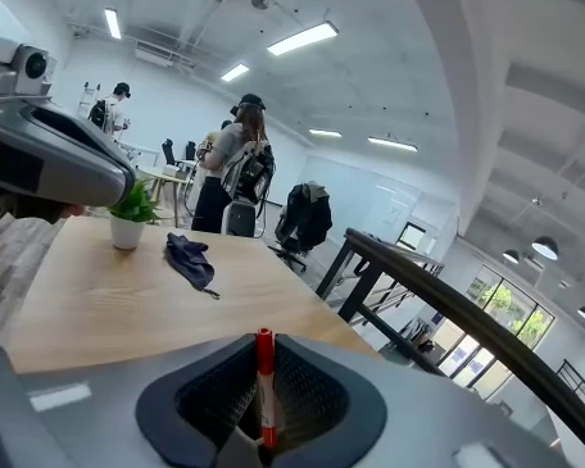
Operator: Pixel (429, 349): less than 10 ft from camera?
Robot: no
Operator: Let me check the distance from pixel (429, 349) to pixel (327, 98). (in feet)
Robot: 25.4
Operator: 4.3 ft — is pixel (243, 266) closer than that to the camera?
Robot: yes
